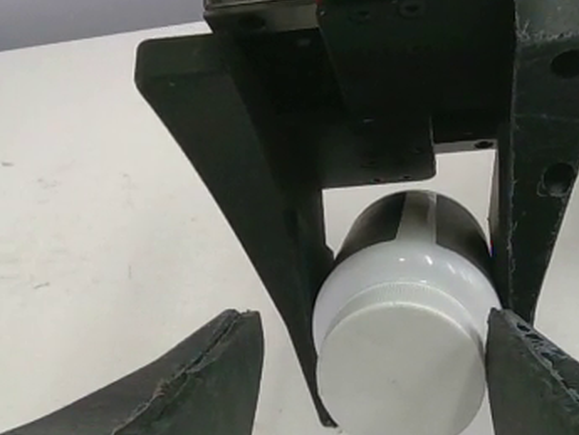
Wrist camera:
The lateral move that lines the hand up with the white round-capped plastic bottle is 0.9 cm right.
